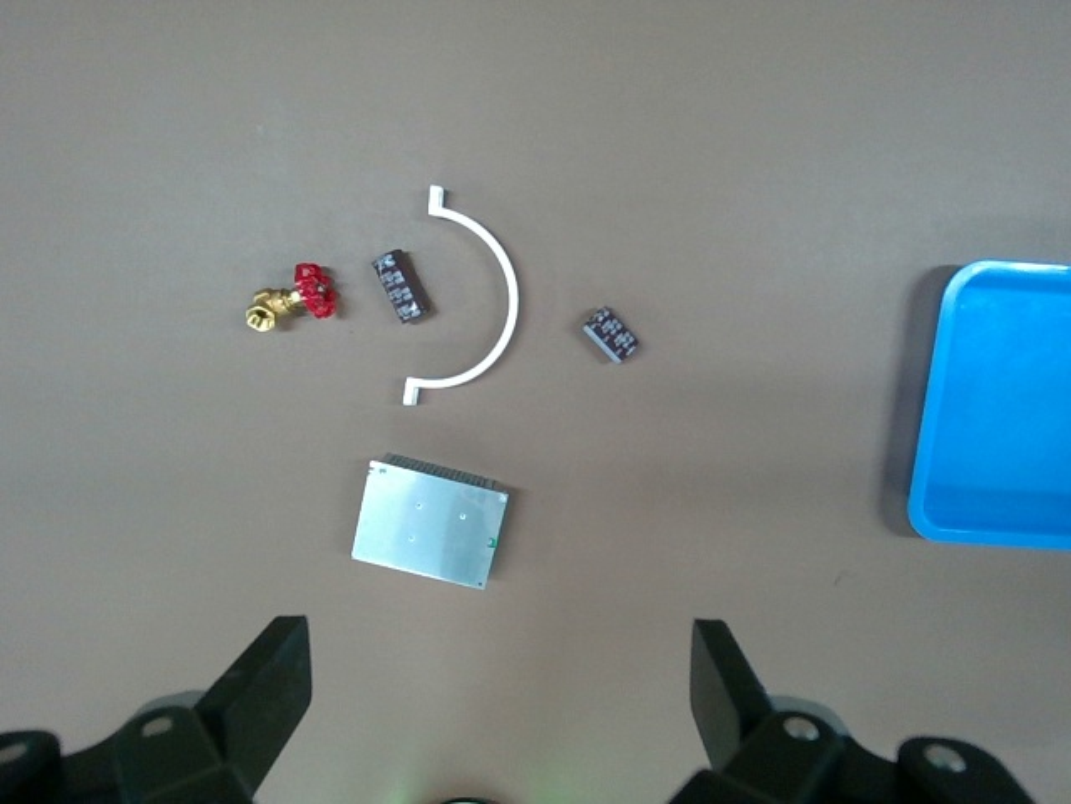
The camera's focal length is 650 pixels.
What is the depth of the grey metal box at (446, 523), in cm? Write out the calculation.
True size ≈ 12.9 cm
Opposite edges: (362, 504), (497, 536)
Apparent size = √((497 - 362)² + (536 - 504)²) = 139 px
Depth = focal length · true size / apparent size = 650 · 12.9 / 139 = 60.3 cm
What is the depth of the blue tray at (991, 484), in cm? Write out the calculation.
True size ≈ 26.2 cm
Opposite edges: (989, 262), (989, 543)
Apparent size = 543 - 262 = 281 px
Depth = focal length · true size / apparent size = 650 · 26.2 / 281 = 60.6 cm
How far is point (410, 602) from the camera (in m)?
0.655
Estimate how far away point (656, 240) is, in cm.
59.6
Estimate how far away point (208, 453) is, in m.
0.630
